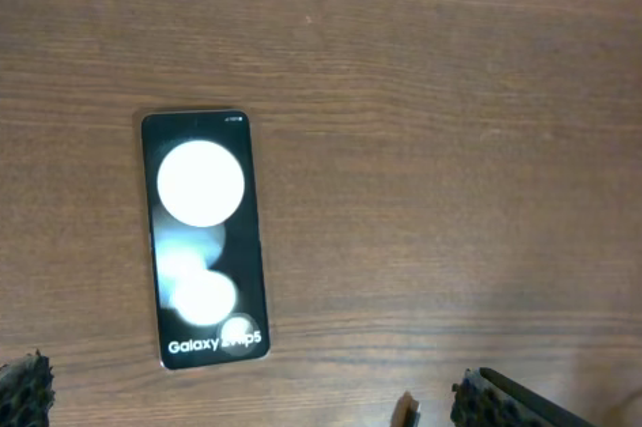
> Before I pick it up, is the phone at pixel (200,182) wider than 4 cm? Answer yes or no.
yes
